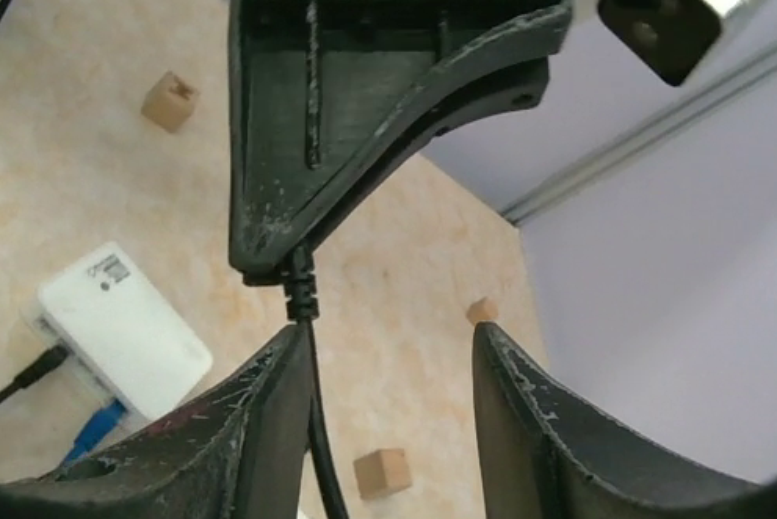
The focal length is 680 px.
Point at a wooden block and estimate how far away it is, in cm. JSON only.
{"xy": [379, 468], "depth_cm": 51.2}
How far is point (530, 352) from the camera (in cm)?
86.9
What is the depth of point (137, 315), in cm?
41.6
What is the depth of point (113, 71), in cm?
53.2
